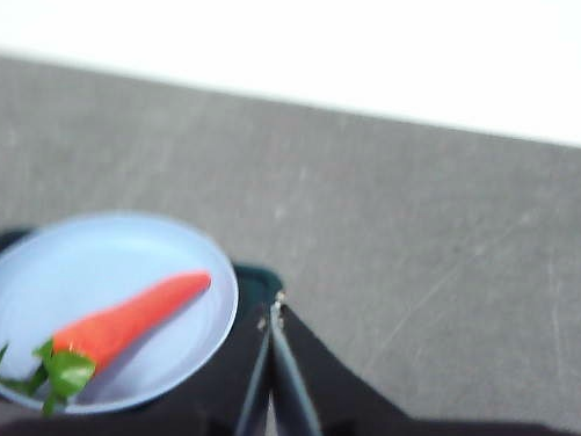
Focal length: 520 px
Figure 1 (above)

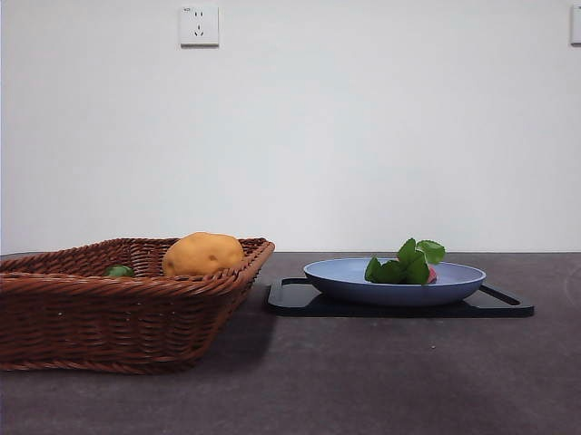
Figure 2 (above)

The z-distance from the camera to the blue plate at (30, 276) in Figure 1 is 41.6 centimeters.
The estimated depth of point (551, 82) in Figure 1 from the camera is 71.9 centimeters.
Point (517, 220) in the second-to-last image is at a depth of 59.8 centimeters.
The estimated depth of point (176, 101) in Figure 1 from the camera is 73.2 centimeters.
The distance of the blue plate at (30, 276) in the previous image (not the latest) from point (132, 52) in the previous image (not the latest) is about 45.7 centimeters.
